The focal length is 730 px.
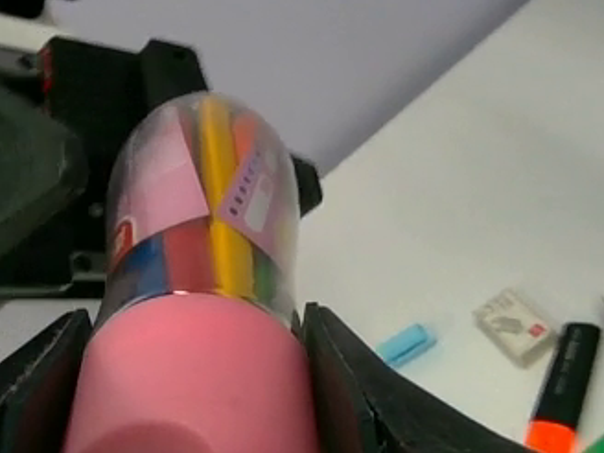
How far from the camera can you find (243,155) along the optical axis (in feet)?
0.51

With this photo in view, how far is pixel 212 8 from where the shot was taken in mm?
669

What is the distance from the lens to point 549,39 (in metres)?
0.69

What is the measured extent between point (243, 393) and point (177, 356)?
1.1cm

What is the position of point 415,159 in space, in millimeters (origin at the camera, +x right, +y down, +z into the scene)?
(105, -63, 698)

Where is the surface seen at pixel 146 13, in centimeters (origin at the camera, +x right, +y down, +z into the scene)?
(-14.2, -19.3, 65.1)

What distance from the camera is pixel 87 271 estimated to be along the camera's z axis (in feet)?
0.78

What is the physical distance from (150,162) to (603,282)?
0.42 m

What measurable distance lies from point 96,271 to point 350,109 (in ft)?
1.81

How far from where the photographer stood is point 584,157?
578 millimetres

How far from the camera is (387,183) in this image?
2.299ft

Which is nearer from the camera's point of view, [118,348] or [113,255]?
[118,348]

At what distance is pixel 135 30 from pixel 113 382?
0.60 meters

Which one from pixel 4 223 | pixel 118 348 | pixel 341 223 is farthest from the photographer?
pixel 341 223

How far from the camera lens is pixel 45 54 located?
0.851 feet

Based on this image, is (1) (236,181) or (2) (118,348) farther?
(1) (236,181)

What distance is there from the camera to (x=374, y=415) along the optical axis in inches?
3.56

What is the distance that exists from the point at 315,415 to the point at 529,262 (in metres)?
0.45

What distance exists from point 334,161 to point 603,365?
0.39m

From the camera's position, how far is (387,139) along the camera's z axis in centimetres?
74.4

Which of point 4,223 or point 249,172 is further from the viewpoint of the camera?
point 4,223

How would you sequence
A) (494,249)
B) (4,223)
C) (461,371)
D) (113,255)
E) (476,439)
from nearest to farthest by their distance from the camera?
1. (476,439)
2. (113,255)
3. (4,223)
4. (461,371)
5. (494,249)

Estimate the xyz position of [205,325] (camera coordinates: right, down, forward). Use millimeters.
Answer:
(-15, 15, 113)
